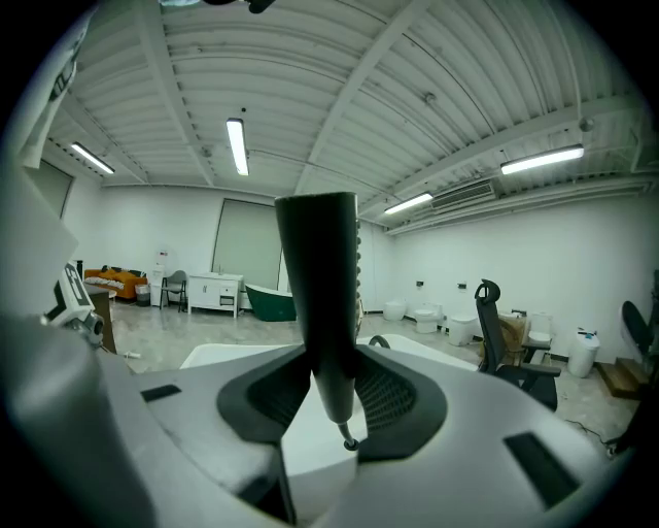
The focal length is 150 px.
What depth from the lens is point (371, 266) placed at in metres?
4.370

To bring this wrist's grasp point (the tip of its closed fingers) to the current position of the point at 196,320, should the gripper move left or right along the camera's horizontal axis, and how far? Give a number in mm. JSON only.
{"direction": "left", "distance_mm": 2384}

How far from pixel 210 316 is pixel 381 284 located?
14.103 feet

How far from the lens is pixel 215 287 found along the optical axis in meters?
2.488

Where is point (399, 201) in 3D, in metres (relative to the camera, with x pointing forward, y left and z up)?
(3.039, -1.404, 1.428)

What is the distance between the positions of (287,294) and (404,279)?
122.65 inches

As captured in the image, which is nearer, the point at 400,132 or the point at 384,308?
the point at 400,132

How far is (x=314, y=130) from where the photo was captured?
1.646 meters

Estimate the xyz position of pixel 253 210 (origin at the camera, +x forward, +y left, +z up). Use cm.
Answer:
(324.3, 183.9, 132.5)

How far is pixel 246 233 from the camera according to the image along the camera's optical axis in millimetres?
3202

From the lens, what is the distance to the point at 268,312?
2787 millimetres

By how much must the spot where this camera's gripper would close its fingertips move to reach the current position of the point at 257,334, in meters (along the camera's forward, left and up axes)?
(2.048, 1.157, -0.970)

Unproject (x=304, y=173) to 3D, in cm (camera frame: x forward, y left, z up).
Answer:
(238.0, 49.6, 160.4)

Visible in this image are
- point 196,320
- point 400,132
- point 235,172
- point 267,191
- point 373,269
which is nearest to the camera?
point 400,132

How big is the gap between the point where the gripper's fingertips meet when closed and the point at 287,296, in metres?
2.999

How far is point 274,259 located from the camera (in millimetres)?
3485

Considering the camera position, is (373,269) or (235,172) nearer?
(235,172)

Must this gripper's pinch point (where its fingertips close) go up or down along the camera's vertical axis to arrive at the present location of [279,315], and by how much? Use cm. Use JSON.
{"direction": "down", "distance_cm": 86.0}

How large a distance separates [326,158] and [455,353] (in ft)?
12.044

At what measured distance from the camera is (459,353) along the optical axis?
183.4cm

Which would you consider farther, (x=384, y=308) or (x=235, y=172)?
(x=384, y=308)

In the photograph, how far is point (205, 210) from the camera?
2.752m

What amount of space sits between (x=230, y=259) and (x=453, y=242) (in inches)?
195.25

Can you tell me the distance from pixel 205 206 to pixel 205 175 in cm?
78.3

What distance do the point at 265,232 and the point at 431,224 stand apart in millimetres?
3885

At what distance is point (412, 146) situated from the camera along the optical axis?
1699mm

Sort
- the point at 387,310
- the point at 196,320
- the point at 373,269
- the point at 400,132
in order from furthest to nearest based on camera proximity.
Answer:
the point at 373,269 → the point at 387,310 → the point at 196,320 → the point at 400,132
